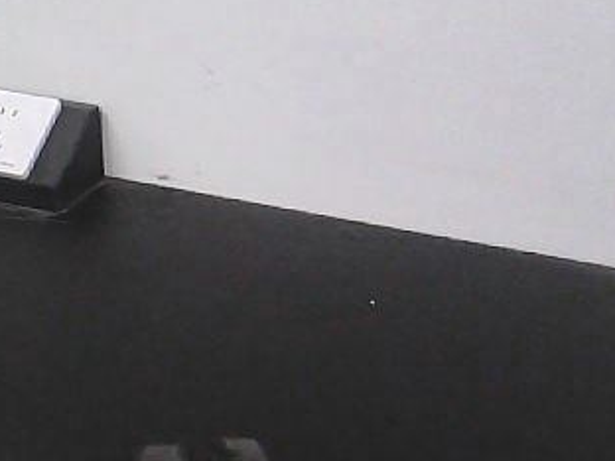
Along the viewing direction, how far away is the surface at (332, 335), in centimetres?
Roughly 67.1 cm from the viewpoint.
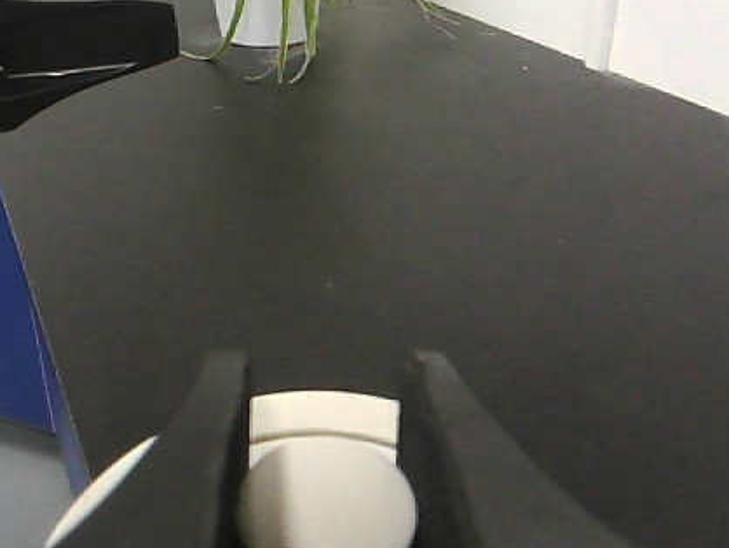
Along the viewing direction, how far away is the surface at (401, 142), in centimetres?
Roughly 89.5 cm from the viewpoint.
